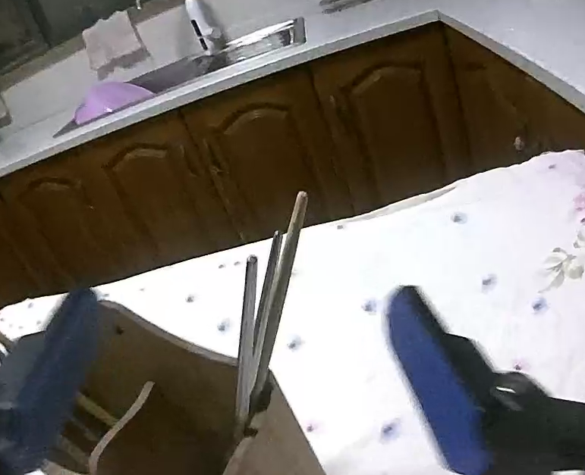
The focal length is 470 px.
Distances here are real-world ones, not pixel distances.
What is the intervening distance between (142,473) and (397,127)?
43.43 inches

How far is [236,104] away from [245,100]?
2.6cm

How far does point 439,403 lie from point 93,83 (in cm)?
186.2

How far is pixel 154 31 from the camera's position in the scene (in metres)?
1.530

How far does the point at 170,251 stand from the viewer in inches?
55.86

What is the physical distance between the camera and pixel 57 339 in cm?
9.0

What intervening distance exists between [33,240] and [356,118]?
111.8 cm

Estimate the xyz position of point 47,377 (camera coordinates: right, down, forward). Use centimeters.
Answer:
(-4.8, 3.0, 8.2)

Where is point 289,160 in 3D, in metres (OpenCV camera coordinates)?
(-0.007, -0.205, 1.236)

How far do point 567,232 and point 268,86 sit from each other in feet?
2.930

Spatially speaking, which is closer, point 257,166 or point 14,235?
point 257,166

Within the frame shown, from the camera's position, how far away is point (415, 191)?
1.285 m

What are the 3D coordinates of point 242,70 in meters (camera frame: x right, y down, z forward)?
(-0.120, -0.412, 1.098)

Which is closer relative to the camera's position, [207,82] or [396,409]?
[396,409]

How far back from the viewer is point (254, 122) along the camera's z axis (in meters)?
1.176

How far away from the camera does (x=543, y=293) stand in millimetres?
341

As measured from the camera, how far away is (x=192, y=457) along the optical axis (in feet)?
0.809

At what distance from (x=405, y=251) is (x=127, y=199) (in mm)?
1063

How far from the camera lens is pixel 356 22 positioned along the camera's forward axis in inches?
45.11

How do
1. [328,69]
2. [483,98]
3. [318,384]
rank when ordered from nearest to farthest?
[318,384]
[483,98]
[328,69]

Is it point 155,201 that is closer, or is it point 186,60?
point 155,201

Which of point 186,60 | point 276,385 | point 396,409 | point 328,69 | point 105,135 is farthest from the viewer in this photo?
point 186,60

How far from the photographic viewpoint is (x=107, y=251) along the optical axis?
1429 millimetres
